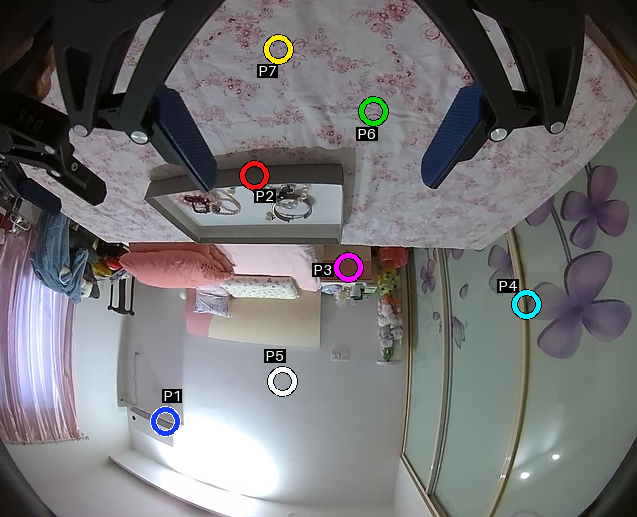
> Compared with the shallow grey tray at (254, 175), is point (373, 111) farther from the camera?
no
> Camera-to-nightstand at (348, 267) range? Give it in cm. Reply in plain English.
Close to 218.8 cm.
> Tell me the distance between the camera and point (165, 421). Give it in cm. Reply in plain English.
About 200.2 cm from the camera.
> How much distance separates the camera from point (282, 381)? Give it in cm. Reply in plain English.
Looks like 223.8 cm.
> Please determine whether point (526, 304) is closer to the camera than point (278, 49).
no
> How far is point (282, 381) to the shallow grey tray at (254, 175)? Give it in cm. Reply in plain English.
Estimated: 236.6 cm.
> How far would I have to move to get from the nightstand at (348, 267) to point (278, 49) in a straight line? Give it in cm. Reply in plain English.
My estimate is 207.0 cm.
